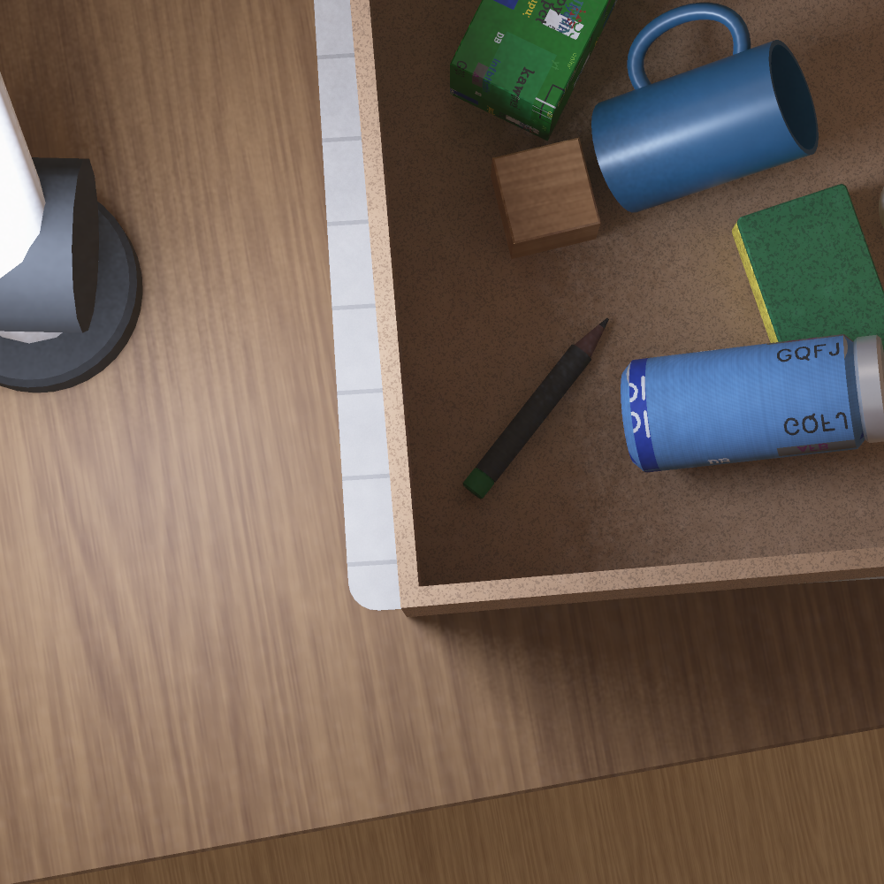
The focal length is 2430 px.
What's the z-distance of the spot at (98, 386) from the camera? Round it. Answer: Roughly 1.5 m.
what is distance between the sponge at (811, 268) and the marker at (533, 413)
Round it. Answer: Around 0.2 m.
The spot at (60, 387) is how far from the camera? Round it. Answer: I'd say 1.4 m.
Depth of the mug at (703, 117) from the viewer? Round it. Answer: Maybe 1.4 m.
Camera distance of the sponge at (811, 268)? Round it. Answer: The sponge at (811, 268) sits about 1.4 m away.
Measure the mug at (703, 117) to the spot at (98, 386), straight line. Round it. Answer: Approximately 0.4 m.
